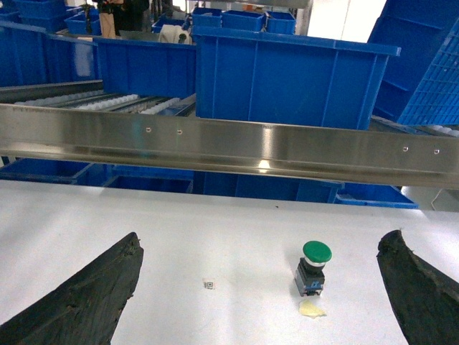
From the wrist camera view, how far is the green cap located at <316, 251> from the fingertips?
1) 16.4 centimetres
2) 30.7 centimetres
2) 30.7 centimetres

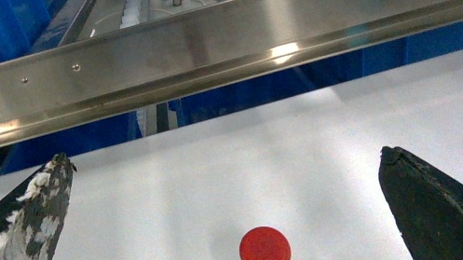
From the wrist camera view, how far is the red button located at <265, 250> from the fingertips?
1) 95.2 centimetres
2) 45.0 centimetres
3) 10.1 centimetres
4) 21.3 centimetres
4) 21.3 centimetres

